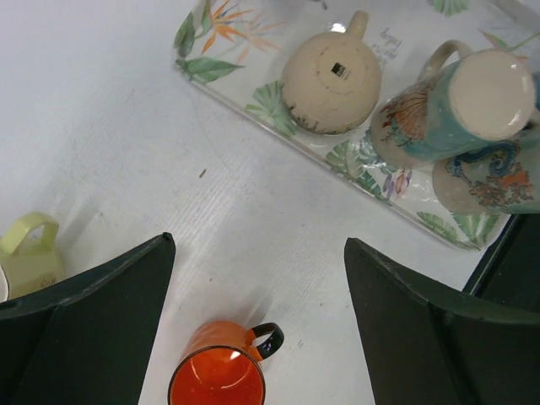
### If you rotated this photo by 180 degrees, would the pale yellow-green mug at 30,261 be the lower of the two, compared with the orange mug at 218,373?
a. yes
b. no
a. yes

### If a vertical line swept across the image from right to left, which would it hit last: the pale yellow-green mug at 30,261 or the orange mug at 218,373?
a. the pale yellow-green mug
b. the orange mug
a. the pale yellow-green mug

### In the camera image, the orange mug at 218,373 is present on which side of the curved handle at 29,223: left or right?
a. right
b. left
a. right

### Which of the gripper's sides, left or right, faces the curved handle at 29,223 from the wrist camera's view?
a. right
b. left
b. left

### Reading the image from its top edge downward, does the curved handle at 29,223 come before the orange mug at 218,373?
a. yes
b. no
a. yes

